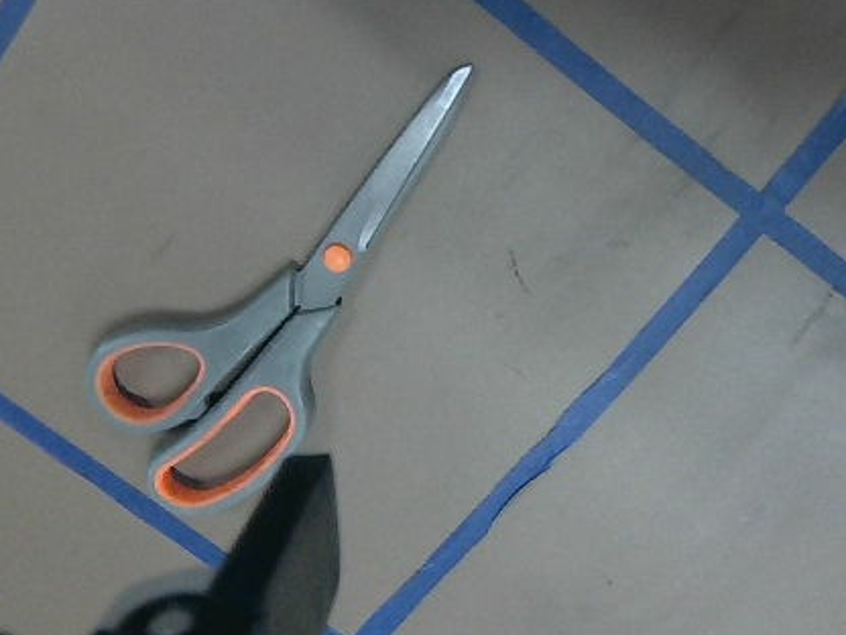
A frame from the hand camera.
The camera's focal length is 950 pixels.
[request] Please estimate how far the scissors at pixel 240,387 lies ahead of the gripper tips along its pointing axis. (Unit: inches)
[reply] 6.6 inches.
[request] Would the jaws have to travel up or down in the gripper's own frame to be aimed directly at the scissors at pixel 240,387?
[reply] Down.
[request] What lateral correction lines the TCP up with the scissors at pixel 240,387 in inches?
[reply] Left 5.0 inches.
